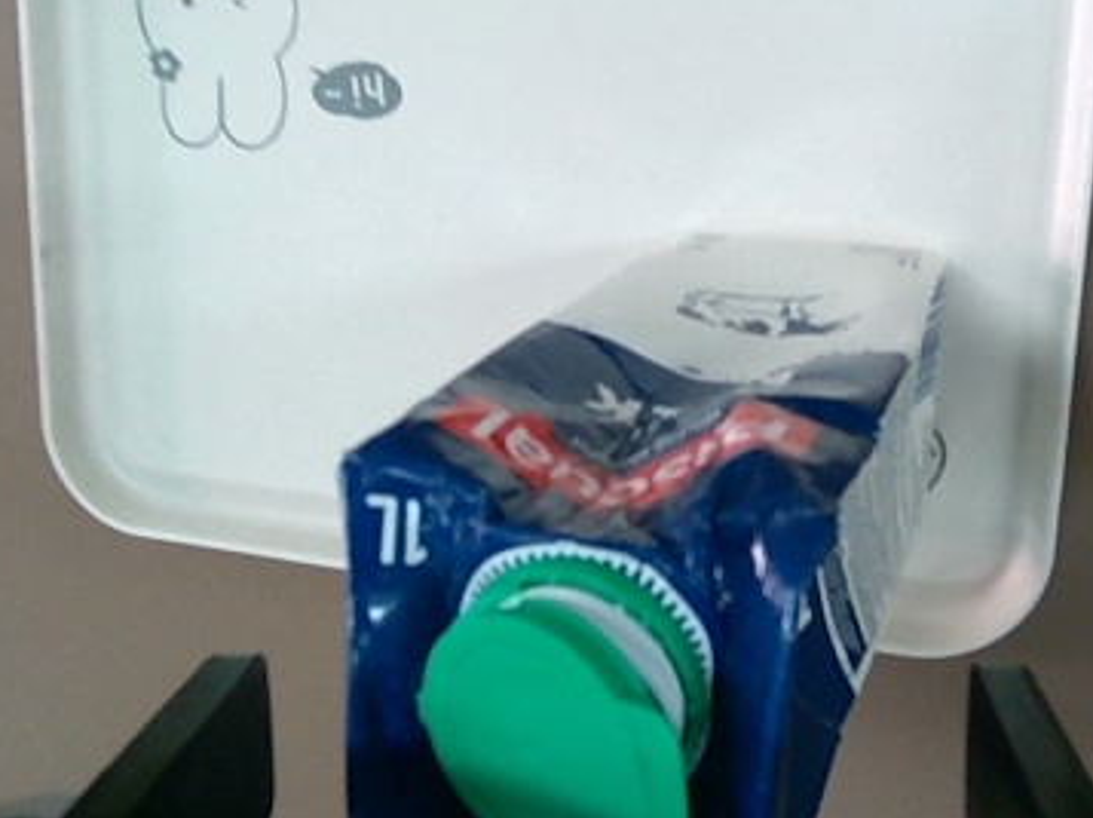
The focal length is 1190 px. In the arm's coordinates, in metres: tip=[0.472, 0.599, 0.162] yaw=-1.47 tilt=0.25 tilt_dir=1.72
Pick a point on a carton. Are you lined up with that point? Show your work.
Carton: at (638, 595)
Spot straight below the gripper: (630, 693)
Offset right in the image ≈ 0.008 m
Offset up in the image ≈ 0.024 m
Image right, in the arm's axes = (cos(yaw), sin(yaw)) = (cos(-1.47), sin(-1.47)) = (0.101, -0.995)
Image up, in the arm's axes = (-sin(yaw), cos(yaw)) = (0.995, 0.101)
Move = offset right · image right + offset up · image up = 0.008 · (0.101, -0.995) + 0.024 · (0.995, 0.101) = (0.025, -0.006) m
Target = tip + move = (0.472, 0.599) + (0.025, -0.006) = (0.497, 0.593) m
Distance to move = √(0.025² + (-0.006)²) = 0.026 m
Lined up (within 0.02 m)? 0.026 ≥ 0.02, so no
